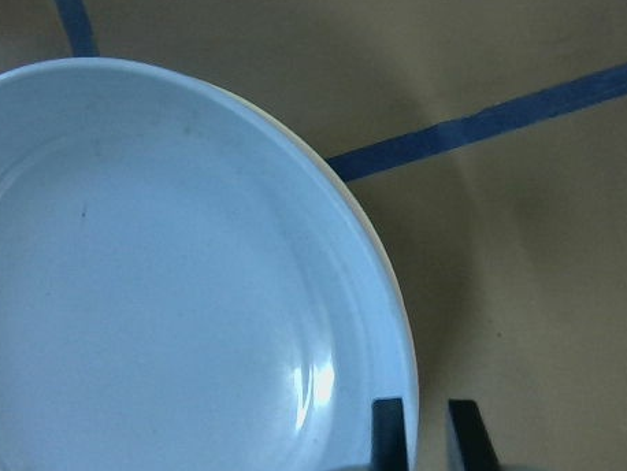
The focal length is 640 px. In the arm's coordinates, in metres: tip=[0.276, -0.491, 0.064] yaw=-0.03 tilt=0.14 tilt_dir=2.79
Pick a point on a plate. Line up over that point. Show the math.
Plate: at (171, 323)
Spot straight below the gripper: (436, 363)
Error right in the image ≈ -0.091 m
Error up in the image ≈ 0.017 m
Image right, in the arm's axes = (cos(yaw), sin(yaw)) = (cos(-0.03), sin(-0.03)) = (1.000, -0.030)
Image up, in the arm's axes = (-sin(yaw), cos(yaw)) = (0.030, 1.000)
Move = error right * image right + error up * image up = -0.091 * (1.000, -0.030) + 0.017 * (0.030, 1.000) = (-0.090, 0.020) m
Target = tip + move = (0.276, -0.491) + (-0.090, 0.020) = (0.186, -0.471) m
Length of the move = sqrt((-0.090)^2 + 0.020^2) = 0.092 m
Lined up before the move (within 0.02 m)? 0.092 >= 0.02, so no
